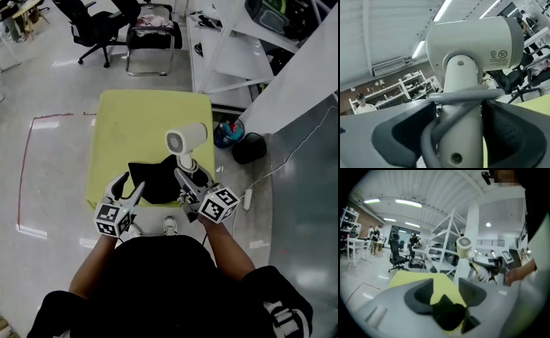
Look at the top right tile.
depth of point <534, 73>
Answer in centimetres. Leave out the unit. 110.5
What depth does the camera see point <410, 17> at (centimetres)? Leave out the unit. 254.8
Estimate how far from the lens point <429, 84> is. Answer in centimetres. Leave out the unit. 406.4
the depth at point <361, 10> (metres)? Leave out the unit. 1.578
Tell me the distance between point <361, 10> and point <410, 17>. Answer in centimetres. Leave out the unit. 127.8
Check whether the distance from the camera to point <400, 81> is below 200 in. Yes
